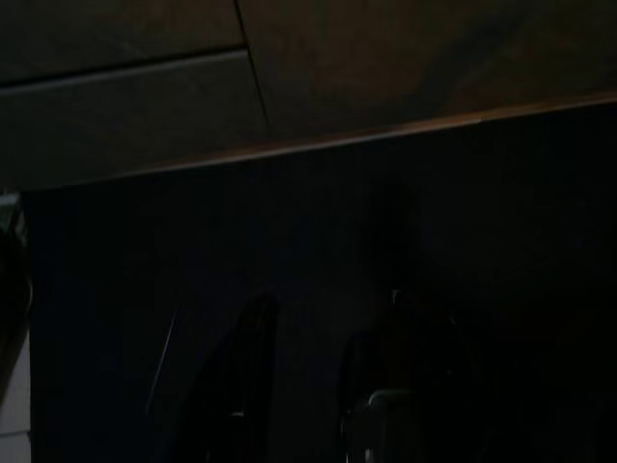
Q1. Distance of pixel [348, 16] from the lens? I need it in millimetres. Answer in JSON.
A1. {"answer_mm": 350}

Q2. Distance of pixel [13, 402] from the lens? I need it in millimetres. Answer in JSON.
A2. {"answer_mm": 690}

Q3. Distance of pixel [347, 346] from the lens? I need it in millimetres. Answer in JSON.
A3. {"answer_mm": 705}

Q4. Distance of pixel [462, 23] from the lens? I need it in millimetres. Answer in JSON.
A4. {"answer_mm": 386}

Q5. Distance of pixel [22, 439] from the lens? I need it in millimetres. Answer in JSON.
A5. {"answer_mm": 681}

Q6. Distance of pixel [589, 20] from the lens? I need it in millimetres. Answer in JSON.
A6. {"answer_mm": 417}

